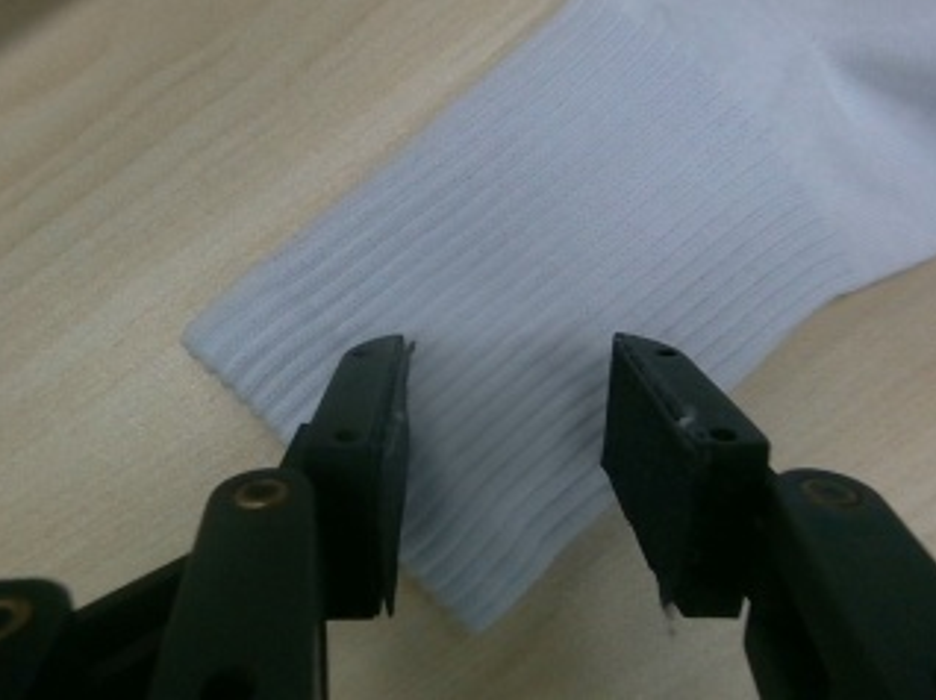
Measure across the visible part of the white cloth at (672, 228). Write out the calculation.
Physical span ≈ 7.3 cm
Endpoints: (527, 45), (769, 349)
Span in pixels = √((769 - 527)² + (349 - 45)²) = 389 px
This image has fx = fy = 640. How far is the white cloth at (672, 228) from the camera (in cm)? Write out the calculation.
Distance from the camera = focal length · physical span / span in pixels = 640 · 7.3 / 389 = 12.0 cm
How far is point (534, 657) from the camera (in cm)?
11.7
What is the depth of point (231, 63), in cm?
11.6
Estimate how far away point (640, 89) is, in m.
0.119
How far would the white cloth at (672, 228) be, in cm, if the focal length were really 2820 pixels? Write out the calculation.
Distance from the camera = focal length · physical span / span in pixels = 2820 · 7.3 / 389 = 52.9 cm
